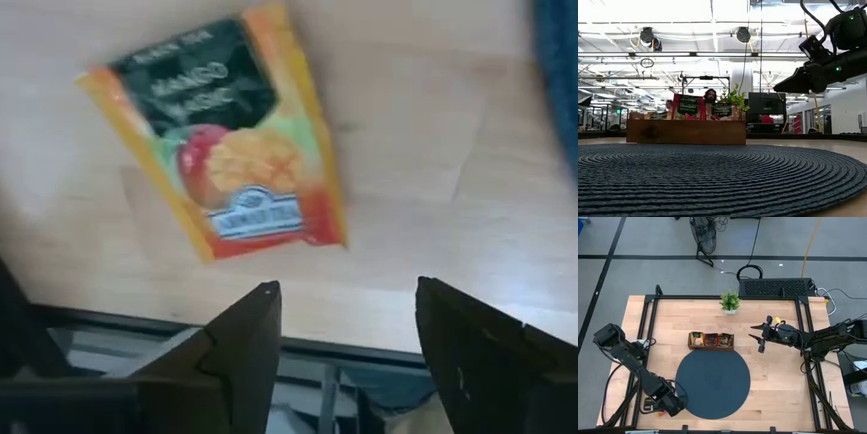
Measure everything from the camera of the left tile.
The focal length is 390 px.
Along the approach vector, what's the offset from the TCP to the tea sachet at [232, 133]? 0.017 metres.
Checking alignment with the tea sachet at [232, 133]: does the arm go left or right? Left.
